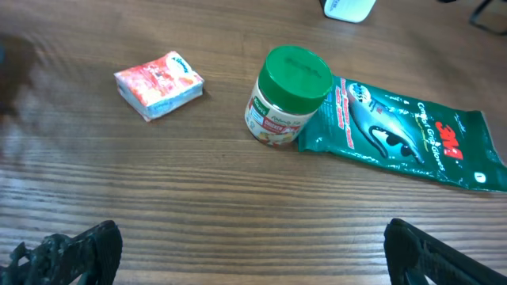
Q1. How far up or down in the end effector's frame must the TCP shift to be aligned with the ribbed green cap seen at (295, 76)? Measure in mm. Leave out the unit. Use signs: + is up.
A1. 26

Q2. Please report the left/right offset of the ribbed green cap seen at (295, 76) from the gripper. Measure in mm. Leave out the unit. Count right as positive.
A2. 36

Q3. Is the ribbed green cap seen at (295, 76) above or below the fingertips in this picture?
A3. above

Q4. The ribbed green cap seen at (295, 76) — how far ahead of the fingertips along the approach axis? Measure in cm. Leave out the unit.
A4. 16

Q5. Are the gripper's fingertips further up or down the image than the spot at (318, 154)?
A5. down

